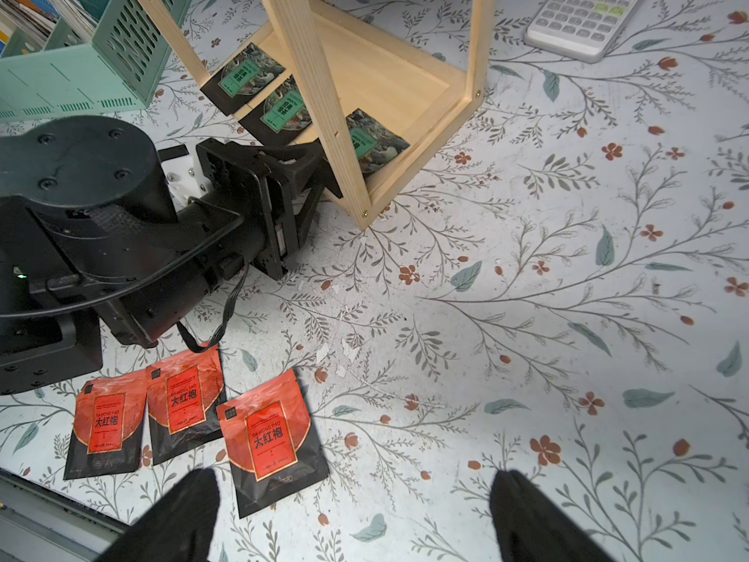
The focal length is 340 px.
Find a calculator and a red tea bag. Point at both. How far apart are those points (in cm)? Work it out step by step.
Calculator: pixel (573, 28), depth ~ 34.2 cm
Red tea bag: pixel (186, 381), depth ~ 32.4 cm
Offset across the image ~ 50.7 cm
Depth offset = 34.2 - 32.4 = 1.8 cm
Total distance = sqrt(offset across the image**2 + depth offset**2) = sqrt(50.7**2 + 1.8**2) = 50.7 cm
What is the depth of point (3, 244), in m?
0.162
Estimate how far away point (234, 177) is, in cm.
24.7
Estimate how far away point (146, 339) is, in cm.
21.9
